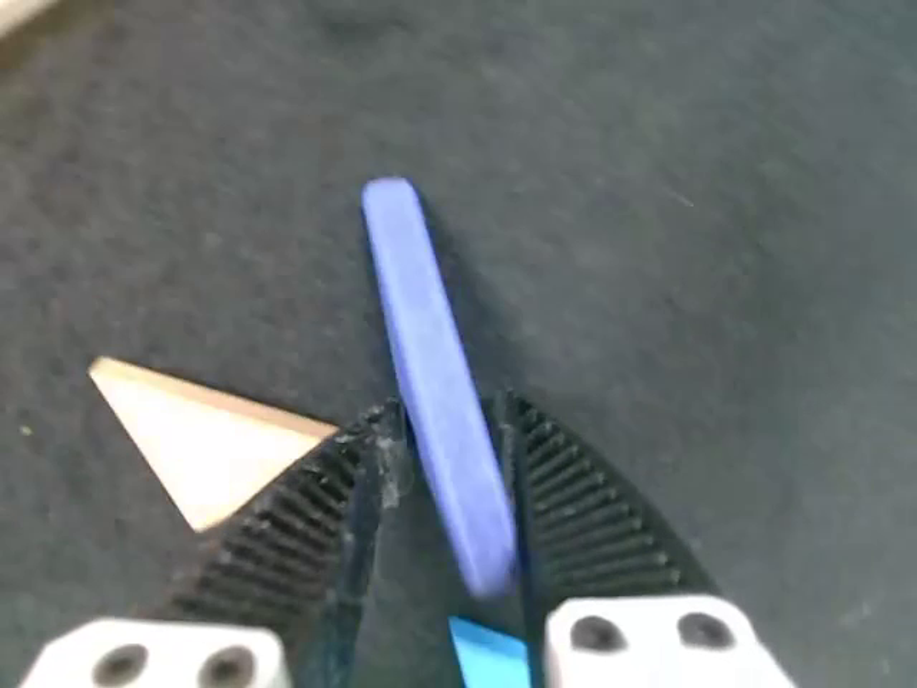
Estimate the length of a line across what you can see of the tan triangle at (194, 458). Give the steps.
True size ≈ 2.4 cm
Opposite edges: (179, 508), (215, 390)
Size in pixels = √((215 − 179)² + (508 − 390)²) = 123 px
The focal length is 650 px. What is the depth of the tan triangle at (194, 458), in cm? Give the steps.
Distance from the camera = focal length × true size / size in pixels = 650 × 2.4 / 123 = 12.7 cm
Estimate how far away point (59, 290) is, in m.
0.11
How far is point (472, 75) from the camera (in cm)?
11.6
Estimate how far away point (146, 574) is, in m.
0.14
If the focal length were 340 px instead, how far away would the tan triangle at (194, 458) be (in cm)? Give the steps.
Distance from the camera = focal length × true size / size in pixels = 340 × 2.4 / 123 = 6.6 cm
